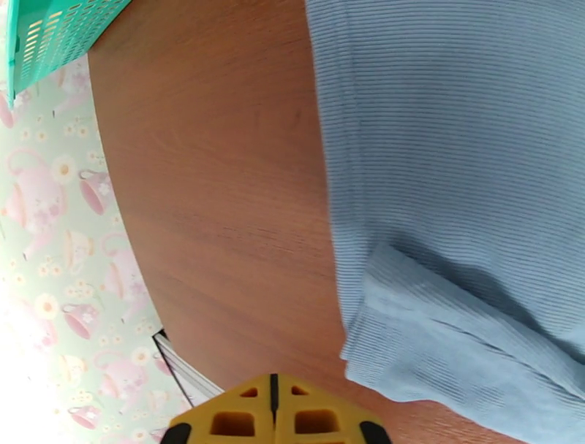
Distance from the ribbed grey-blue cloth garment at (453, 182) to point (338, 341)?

4.4in

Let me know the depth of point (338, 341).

6.6in

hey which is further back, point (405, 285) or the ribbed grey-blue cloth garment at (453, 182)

point (405, 285)

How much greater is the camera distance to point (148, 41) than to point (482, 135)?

3.5in

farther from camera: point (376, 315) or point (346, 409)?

point (376, 315)

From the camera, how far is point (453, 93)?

3.2in

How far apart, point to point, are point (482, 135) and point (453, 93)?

0.7in

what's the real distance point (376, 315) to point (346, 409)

3.0in

